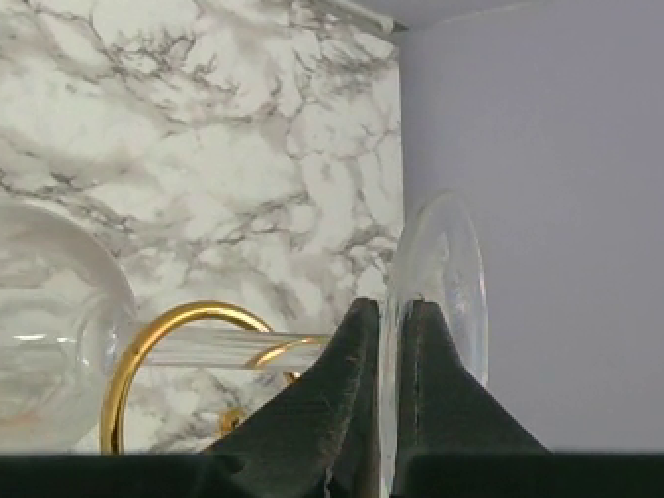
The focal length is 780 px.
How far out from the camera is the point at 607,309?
75.9cm

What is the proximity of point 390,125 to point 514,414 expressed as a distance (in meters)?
0.341

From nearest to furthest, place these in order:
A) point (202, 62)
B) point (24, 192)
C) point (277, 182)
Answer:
point (24, 192), point (202, 62), point (277, 182)

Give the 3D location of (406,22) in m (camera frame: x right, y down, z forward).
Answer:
(0.087, -0.264, 0.892)

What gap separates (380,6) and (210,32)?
0.272m

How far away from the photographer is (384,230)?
0.830 m

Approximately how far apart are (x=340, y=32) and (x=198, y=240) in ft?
0.968

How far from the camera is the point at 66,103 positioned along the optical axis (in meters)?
0.527

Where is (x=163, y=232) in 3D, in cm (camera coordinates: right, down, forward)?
(-12.2, -1.3, 58.7)

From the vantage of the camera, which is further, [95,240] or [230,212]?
[230,212]

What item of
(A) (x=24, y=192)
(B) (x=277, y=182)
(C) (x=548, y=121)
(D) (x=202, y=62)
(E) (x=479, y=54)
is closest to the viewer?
(A) (x=24, y=192)

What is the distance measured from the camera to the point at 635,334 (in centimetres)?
74.1

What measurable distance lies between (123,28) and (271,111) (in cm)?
16.2

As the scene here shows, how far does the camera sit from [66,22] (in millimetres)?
529

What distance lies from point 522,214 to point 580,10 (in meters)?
0.225

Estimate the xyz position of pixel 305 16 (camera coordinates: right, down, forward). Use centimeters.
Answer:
(-2.4, -22.1, 73.9)

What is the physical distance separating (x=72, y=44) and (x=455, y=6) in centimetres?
46.0

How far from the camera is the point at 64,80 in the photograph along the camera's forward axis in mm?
528

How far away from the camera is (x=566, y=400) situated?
78.4cm

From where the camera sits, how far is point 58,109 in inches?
20.57

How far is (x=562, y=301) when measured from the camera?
79.0 centimetres

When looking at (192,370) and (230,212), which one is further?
(230,212)
